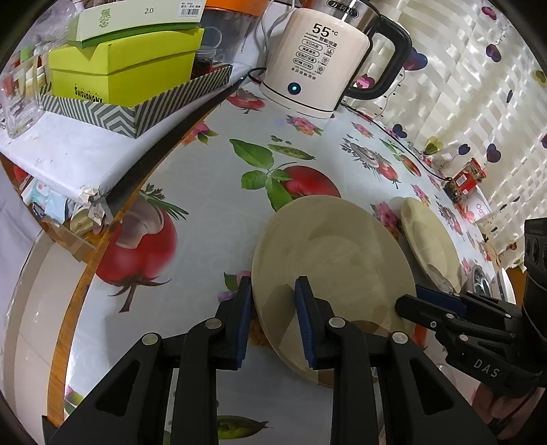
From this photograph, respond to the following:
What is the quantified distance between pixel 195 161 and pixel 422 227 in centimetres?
28.9

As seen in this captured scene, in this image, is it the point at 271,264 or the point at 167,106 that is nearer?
the point at 271,264

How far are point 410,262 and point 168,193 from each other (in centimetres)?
25.1

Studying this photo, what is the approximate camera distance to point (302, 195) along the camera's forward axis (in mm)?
191

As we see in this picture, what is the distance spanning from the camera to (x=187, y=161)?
0.549ft

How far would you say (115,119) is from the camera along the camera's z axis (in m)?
0.147

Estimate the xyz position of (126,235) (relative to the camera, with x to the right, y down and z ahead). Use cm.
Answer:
(-9.7, 0.4, 11.6)

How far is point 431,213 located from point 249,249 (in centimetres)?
28.5

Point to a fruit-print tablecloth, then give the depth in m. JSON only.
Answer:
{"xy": [212, 178], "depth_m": 0.167}

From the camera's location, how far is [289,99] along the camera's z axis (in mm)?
288

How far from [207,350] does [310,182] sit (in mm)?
181

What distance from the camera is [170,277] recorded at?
11.7 cm

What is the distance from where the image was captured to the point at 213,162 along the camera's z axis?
177 mm

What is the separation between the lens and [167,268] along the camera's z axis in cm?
11.8

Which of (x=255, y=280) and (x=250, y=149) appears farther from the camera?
(x=250, y=149)

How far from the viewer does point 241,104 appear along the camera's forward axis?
0.255 m

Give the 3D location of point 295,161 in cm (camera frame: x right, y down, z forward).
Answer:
(2.5, -7.3, 21.7)

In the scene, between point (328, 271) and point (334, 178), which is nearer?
point (328, 271)

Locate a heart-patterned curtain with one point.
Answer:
[479, 103]
